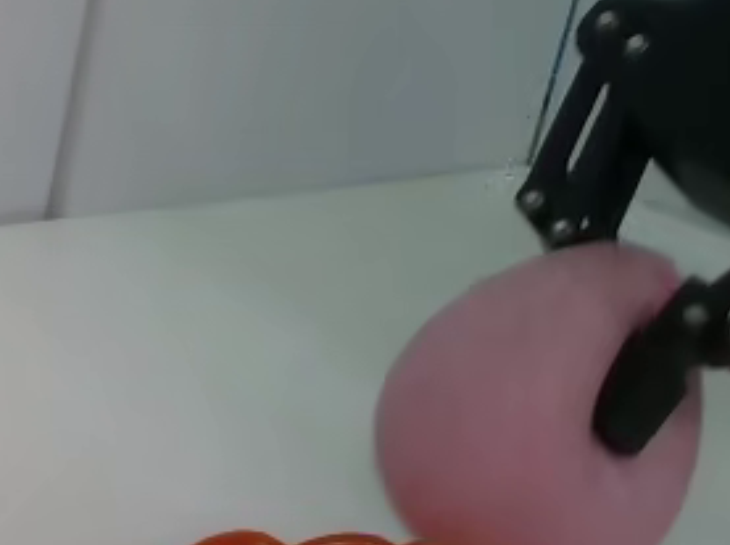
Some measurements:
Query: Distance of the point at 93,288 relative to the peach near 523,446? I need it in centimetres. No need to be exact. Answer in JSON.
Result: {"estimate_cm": 28}
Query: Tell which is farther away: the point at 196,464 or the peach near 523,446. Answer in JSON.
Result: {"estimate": "point at 196,464"}
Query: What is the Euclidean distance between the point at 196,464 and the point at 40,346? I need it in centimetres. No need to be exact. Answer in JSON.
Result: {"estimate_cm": 8}
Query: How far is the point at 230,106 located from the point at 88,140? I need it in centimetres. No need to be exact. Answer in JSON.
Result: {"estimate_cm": 8}
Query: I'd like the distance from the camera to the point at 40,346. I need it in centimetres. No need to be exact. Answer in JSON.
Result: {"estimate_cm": 50}
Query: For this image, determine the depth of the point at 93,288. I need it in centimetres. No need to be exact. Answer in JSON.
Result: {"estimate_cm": 56}
